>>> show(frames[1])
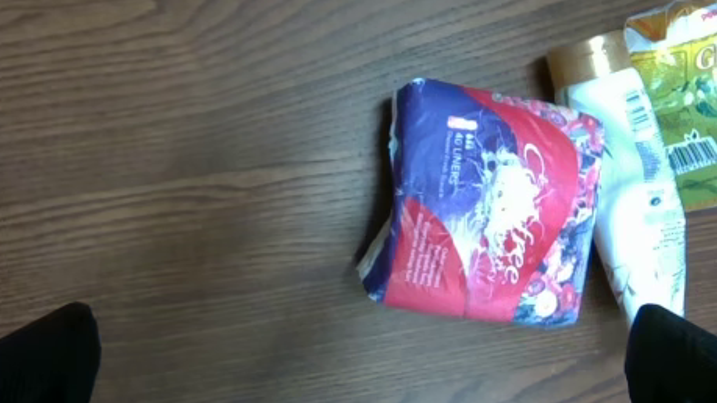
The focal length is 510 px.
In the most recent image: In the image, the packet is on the right.
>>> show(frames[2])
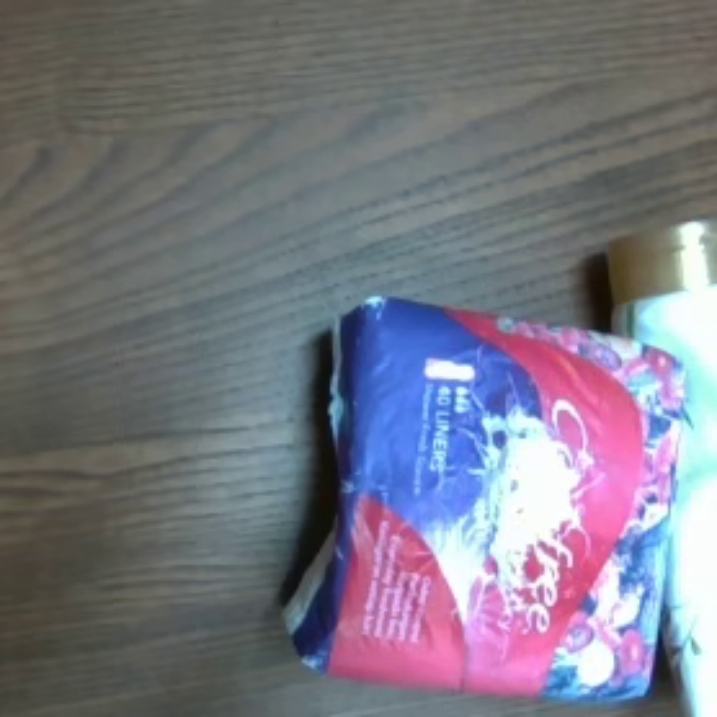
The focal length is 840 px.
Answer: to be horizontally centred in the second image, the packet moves left.
